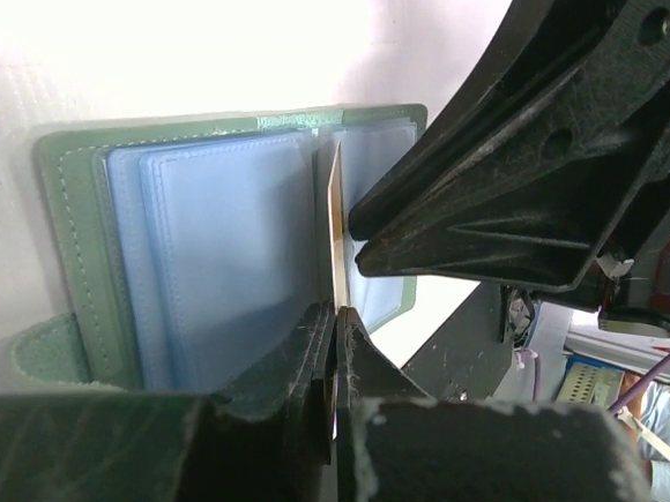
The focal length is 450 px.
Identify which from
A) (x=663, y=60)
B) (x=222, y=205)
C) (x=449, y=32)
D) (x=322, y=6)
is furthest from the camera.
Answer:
(x=449, y=32)

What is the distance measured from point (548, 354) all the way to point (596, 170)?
21.87 inches

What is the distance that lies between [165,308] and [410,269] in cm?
8.8

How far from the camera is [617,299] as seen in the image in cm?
37.5

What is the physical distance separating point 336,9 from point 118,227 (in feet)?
0.348

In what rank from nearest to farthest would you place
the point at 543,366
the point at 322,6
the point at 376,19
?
the point at 322,6, the point at 376,19, the point at 543,366

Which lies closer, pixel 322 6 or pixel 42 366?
pixel 42 366

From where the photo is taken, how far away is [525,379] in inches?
20.66

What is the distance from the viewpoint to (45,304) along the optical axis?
0.335 feet

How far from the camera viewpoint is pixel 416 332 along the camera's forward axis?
266mm

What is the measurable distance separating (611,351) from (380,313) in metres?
0.663

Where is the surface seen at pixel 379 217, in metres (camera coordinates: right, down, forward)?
(0.016, -0.013, 0.169)

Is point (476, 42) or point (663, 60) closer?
point (663, 60)

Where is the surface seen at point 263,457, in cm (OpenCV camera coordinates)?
(-0.8, 2.2, 4.9)

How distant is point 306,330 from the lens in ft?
0.370

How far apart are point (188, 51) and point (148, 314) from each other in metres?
0.069

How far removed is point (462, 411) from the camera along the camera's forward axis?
32mm

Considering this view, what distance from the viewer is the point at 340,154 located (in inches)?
6.38

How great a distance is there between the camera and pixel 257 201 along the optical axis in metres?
0.141

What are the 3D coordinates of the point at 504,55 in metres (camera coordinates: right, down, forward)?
(0.052, -0.061, 0.140)

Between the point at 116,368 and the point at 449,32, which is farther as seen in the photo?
the point at 449,32

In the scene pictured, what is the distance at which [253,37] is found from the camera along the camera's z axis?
5.24 inches

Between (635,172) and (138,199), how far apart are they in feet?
0.437
